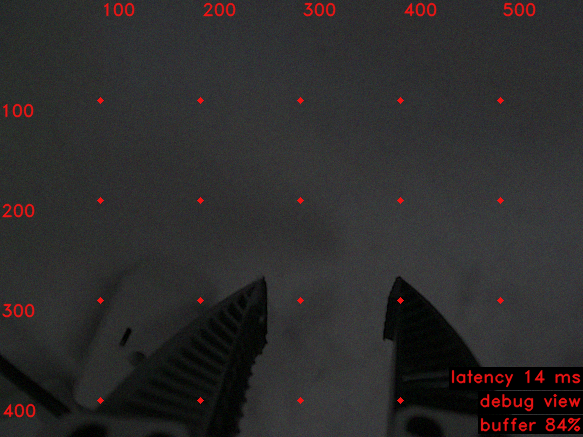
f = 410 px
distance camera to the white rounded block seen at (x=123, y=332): 5.0 inches
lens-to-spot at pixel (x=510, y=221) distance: 5.2 inches
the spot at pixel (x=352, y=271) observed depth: 5.4 inches
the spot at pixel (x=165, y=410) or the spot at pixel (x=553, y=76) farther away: The spot at pixel (x=553, y=76)
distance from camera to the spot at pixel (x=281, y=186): 5.1 inches
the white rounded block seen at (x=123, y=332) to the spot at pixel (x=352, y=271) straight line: 2.9 inches
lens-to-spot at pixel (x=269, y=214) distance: 5.2 inches
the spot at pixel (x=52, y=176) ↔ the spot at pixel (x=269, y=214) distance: 2.7 inches
